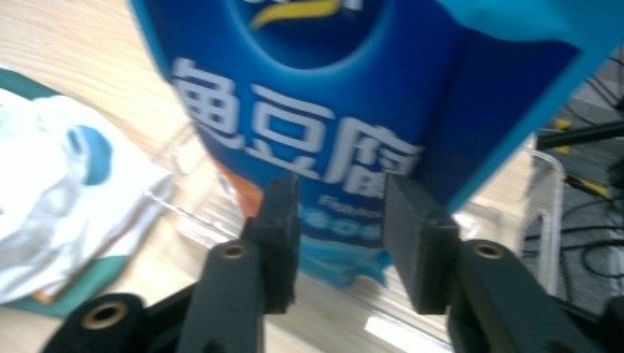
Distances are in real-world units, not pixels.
Let me check the distance from the point at x=239, y=275 to the point at x=39, y=147.
Answer:
30.7 cm
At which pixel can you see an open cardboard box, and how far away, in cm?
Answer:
I can't see the open cardboard box here.
Say how far the point at x=590, y=166 is from the point at x=580, y=166.
Answer:
3.3 cm
